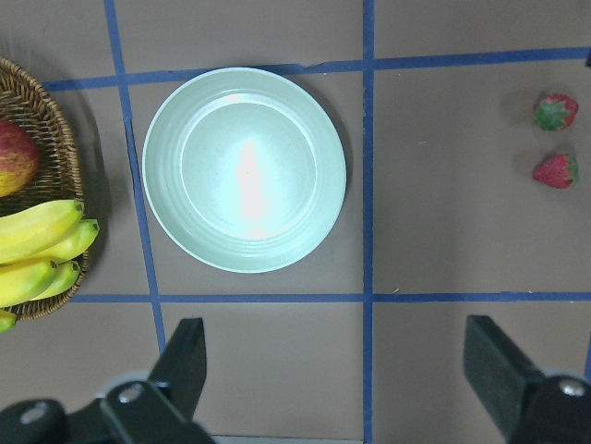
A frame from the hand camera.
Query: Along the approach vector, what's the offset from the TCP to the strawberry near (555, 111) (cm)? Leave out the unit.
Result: 24.2
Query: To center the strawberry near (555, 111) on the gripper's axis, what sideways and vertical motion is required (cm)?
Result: right by 20.2, up by 8.7
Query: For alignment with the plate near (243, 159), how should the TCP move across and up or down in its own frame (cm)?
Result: left by 7.7, up by 4.2
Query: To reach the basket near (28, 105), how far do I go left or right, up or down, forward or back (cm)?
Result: left by 29.2, up by 9.5, forward by 28.9
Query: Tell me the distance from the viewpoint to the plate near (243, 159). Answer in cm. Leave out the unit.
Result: 42.7
